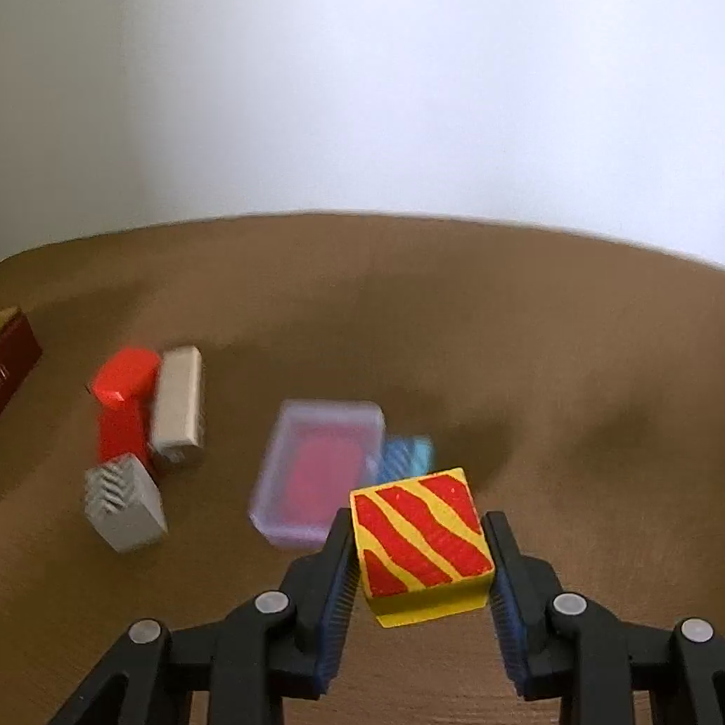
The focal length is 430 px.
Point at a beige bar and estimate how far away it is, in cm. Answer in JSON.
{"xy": [179, 405], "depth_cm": 21.1}
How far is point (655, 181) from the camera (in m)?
0.402
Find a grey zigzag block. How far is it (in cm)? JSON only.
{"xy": [124, 512], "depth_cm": 15.4}
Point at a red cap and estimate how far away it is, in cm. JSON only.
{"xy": [126, 375], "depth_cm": 23.2}
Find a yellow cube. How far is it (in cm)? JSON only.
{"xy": [420, 544], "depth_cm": 9.7}
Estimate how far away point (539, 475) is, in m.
0.212
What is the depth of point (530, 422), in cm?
23.8
